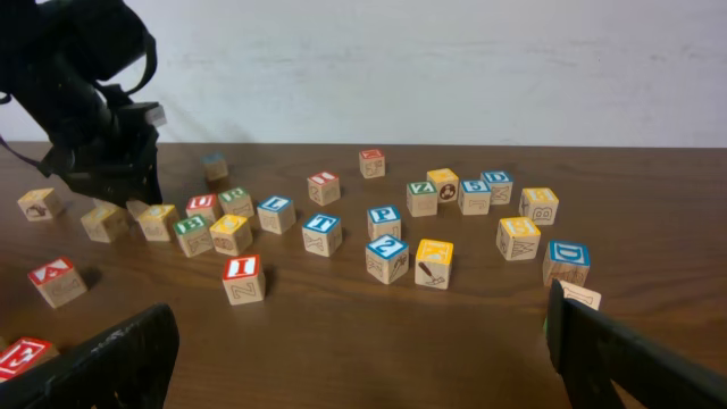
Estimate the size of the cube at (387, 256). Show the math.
True size ≈ 4.5 cm
Opposite edges: (387, 234), (387, 283)
Size in pixels = 283 − 234 = 49 px
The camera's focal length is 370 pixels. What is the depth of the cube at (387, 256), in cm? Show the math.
Depth = focal length × true size ÷ size in pixels = 370 × 4.5 ÷ 49 = 34.0 cm
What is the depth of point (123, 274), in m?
0.374
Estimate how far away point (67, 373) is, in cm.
6.2
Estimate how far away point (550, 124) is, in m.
0.567
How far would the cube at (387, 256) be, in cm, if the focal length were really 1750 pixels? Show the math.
Depth = focal length × true size ÷ size in pixels = 1750 × 4.5 ÷ 49 = 160.7 cm
